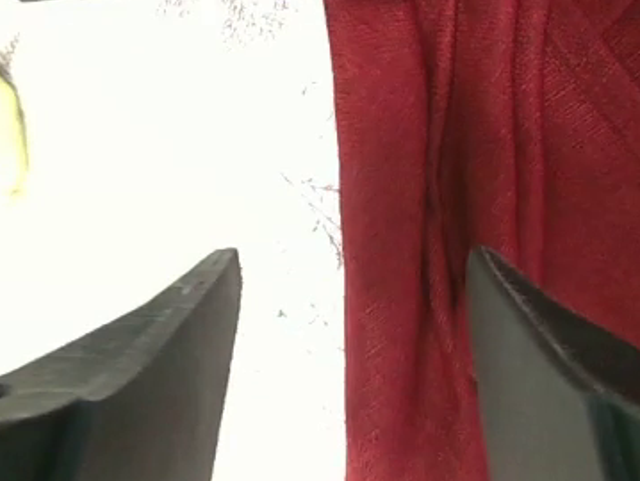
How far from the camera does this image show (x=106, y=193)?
246 millimetres

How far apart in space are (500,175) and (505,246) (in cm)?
1.8

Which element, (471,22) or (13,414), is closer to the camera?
(13,414)

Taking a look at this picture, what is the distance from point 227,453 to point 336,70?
157 mm

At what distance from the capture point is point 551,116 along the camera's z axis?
0.162 metres

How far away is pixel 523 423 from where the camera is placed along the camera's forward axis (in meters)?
0.102

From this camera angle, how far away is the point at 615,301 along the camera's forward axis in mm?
170

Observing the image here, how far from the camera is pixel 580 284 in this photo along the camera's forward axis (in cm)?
17.4

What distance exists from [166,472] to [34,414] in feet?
0.124

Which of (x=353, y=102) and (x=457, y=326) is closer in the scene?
(x=353, y=102)

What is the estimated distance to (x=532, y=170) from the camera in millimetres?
166

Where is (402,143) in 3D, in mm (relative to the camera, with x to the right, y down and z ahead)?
(20, -24, 169)

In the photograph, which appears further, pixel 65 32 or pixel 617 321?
pixel 65 32

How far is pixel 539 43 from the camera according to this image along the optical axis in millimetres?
155

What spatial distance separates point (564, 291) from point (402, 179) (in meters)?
0.051

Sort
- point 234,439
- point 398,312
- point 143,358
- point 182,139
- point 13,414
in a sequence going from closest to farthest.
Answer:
point 13,414 < point 143,358 < point 398,312 < point 182,139 < point 234,439

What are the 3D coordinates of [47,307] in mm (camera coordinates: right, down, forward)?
(-107, 26, 284)

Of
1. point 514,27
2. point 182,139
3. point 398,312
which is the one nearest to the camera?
point 514,27

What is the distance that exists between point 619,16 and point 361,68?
0.059 meters

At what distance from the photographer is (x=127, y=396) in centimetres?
8.3

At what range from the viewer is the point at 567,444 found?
0.264 ft

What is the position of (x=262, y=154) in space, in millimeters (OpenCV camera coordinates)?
(-17, -26, 208)

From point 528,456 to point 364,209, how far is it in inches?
3.52
